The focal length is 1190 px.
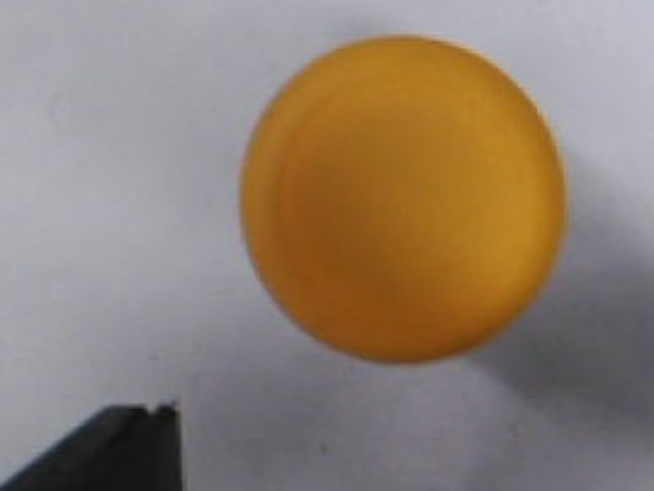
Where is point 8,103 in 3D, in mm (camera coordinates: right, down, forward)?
(-54, -25, 216)

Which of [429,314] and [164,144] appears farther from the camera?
[164,144]

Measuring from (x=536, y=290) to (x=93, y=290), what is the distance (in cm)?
10.0

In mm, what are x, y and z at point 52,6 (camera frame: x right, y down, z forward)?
(-47, -42, 215)

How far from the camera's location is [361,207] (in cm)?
13.8

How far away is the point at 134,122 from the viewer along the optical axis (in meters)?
0.21

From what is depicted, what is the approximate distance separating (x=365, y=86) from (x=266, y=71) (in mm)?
78

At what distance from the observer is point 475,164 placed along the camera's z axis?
13.8cm

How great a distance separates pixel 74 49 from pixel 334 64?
0.290ft

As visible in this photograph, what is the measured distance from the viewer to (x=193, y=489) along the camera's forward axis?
0.718 ft

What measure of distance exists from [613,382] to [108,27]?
110 mm

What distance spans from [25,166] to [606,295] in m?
0.10

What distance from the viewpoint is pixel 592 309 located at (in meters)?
0.21

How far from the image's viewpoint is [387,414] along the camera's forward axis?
0.709 feet

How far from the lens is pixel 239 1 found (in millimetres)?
213

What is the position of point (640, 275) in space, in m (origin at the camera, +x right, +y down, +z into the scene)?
(0.057, 0.006, 0.212)

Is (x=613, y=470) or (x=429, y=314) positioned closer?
(x=429, y=314)

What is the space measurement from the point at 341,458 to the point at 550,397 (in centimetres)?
3.9

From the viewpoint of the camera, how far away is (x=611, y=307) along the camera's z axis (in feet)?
0.70

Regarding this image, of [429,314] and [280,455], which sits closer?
[429,314]

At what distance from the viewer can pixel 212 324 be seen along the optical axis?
0.712 feet
